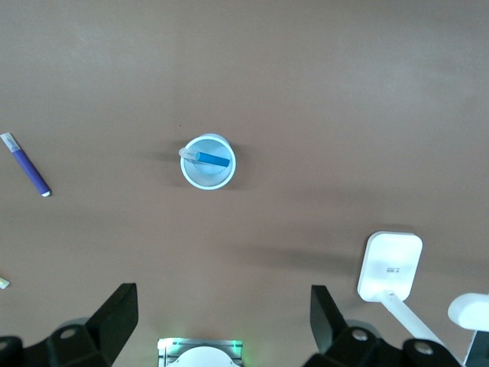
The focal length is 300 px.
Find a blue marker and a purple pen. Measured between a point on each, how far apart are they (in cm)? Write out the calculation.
Blue marker: pixel (210, 160), depth ≈ 52.5 cm
Purple pen: pixel (30, 170), depth ≈ 55.8 cm
Gap in the image plane ≈ 34.9 cm
Depth gap = 55.8 - 52.5 = 3.3 cm
Total distance = sqrt(gap in the image plane^2 + depth gap^2) = sqrt(34.9^2 + 3.3^2) = 35.1 cm
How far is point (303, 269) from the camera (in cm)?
65.7
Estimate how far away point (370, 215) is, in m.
0.633
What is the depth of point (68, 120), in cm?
54.8
